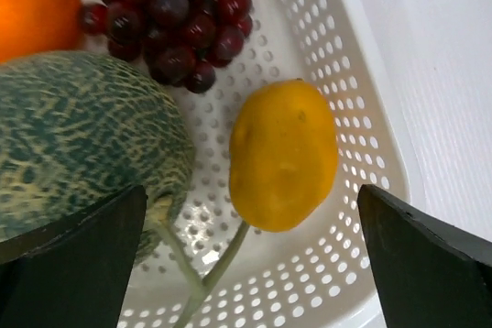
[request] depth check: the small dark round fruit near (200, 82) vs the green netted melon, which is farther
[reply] Between the small dark round fruit near (200, 82) and the green netted melon, the more distant from the lens is the small dark round fruit.
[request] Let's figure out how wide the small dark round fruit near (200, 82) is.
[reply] The width of the small dark round fruit near (200, 82) is 0.8 inches.
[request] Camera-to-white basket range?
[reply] The picture puts the white basket at a depth of 8.5 inches.
